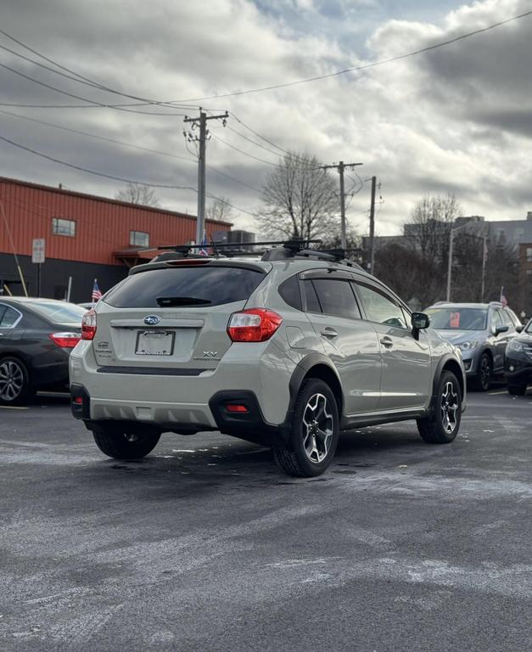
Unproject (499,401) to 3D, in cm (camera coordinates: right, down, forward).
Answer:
(387, 126, 1475)

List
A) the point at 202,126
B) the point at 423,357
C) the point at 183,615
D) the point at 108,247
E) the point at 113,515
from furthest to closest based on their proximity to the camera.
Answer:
1. the point at 108,247
2. the point at 202,126
3. the point at 423,357
4. the point at 113,515
5. the point at 183,615

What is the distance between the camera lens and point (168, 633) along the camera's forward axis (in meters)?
3.43

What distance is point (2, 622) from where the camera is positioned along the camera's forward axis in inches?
139

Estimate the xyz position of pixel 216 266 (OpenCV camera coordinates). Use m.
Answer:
(-0.38, -0.46, 6.88)

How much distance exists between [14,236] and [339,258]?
119 ft

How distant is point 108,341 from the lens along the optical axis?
6.87 m

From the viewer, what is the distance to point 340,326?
741 cm

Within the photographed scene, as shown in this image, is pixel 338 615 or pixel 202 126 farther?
pixel 202 126

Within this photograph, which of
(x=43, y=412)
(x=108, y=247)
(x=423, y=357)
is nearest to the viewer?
(x=423, y=357)

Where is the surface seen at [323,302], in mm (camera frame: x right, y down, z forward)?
(477, -193, 7363)

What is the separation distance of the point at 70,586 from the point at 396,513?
234 cm

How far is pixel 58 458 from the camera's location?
7.78 m

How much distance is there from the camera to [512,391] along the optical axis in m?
16.2

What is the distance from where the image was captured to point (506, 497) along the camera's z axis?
6.13 m

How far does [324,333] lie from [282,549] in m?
2.68

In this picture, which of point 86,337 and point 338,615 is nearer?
point 338,615

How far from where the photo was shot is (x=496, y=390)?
17719 millimetres

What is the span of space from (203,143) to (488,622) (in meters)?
32.7

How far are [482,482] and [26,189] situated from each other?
3890cm

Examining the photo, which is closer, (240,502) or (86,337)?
(240,502)

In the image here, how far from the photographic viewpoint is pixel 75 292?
46375mm

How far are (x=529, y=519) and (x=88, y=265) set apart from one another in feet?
142
